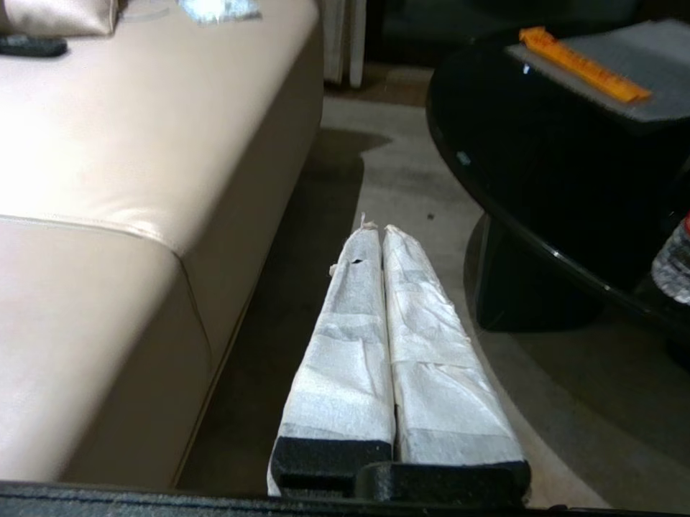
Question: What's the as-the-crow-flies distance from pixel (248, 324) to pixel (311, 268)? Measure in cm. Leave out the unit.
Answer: 20.0

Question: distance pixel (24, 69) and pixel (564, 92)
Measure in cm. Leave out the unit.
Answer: 85.7

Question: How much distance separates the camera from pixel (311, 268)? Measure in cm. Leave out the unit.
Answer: 103.7

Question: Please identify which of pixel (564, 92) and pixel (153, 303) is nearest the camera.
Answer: pixel (153, 303)

